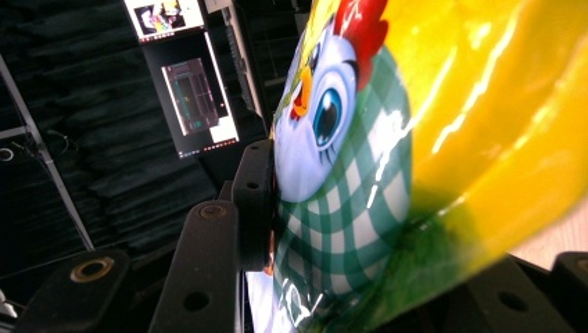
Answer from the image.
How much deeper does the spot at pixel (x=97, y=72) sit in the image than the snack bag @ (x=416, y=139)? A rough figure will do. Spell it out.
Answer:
One hundred seventy-eight centimetres.
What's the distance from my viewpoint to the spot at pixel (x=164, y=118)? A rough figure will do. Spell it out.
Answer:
One hundred ninety-four centimetres.
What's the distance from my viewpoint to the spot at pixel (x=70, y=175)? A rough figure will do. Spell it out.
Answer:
One hundred ninety-seven centimetres.
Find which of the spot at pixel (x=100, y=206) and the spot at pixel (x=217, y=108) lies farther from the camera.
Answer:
The spot at pixel (x=100, y=206).
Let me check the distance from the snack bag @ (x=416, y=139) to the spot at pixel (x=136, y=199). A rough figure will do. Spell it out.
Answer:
Two hundred thirty-one centimetres.
